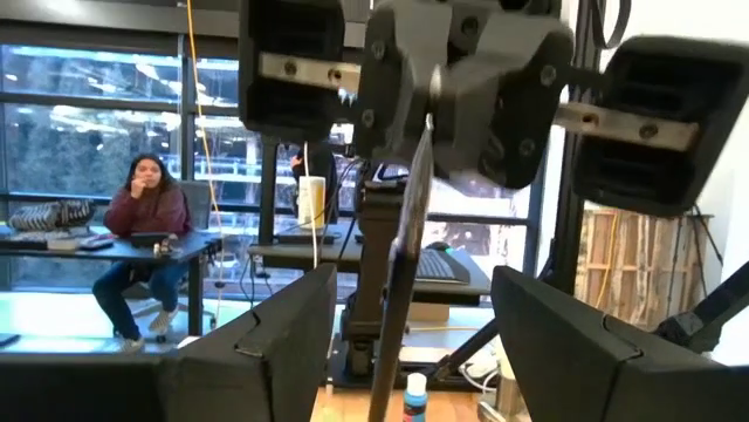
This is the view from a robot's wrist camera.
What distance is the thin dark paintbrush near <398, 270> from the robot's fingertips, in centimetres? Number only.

1.5

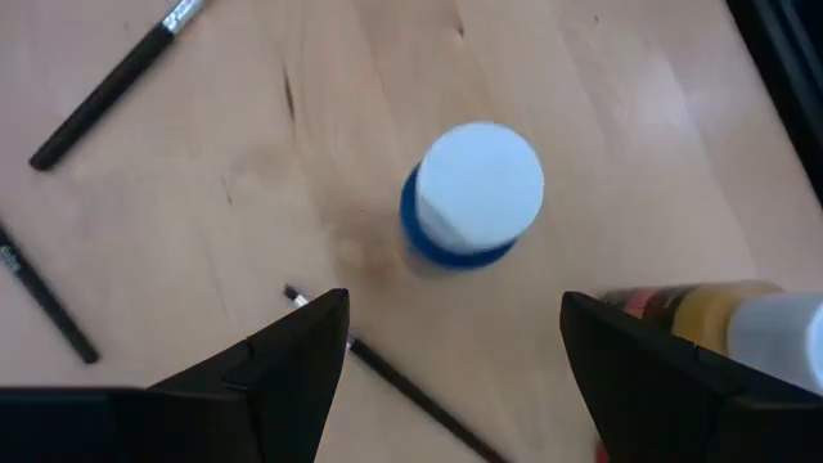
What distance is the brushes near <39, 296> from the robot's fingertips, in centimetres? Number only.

17.2

